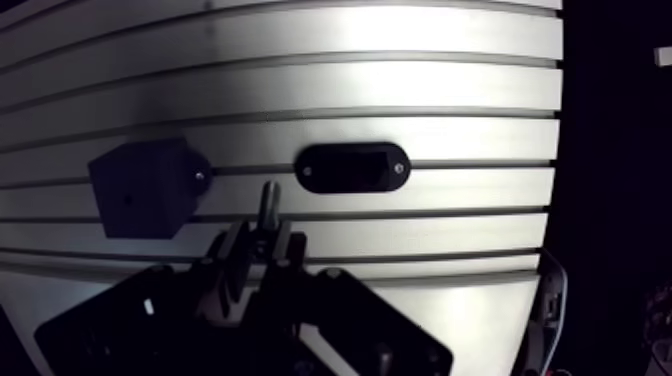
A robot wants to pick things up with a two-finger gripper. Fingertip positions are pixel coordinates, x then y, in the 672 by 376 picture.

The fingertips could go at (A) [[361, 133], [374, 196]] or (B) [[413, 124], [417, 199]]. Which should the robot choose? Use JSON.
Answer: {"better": "A", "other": "slips"}

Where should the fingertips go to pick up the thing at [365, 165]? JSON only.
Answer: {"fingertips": [[359, 128], [364, 200]]}

